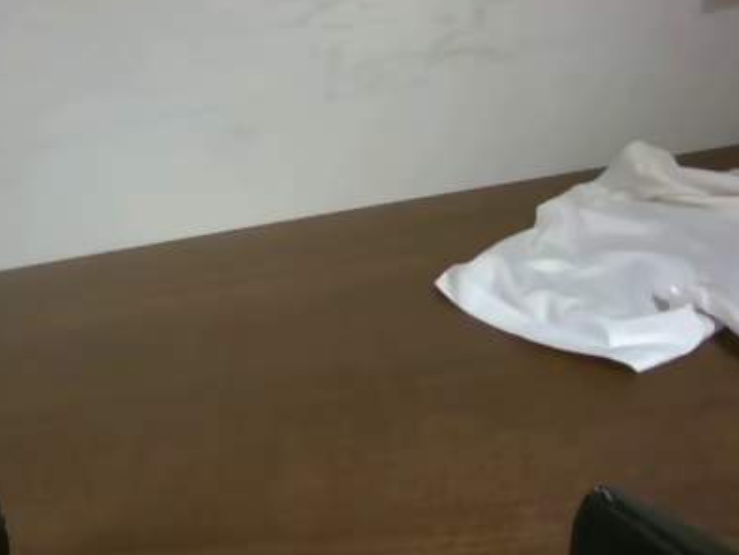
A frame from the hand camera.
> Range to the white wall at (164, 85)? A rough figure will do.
557 mm
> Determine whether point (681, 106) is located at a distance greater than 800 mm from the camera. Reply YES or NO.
NO
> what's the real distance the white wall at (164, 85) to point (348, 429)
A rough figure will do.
383 mm
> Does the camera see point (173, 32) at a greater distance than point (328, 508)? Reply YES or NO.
YES
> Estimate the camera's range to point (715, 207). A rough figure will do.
525 mm
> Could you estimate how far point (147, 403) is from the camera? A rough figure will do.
394 mm
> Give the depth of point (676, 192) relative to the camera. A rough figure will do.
550 mm
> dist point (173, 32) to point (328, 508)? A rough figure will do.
440 mm
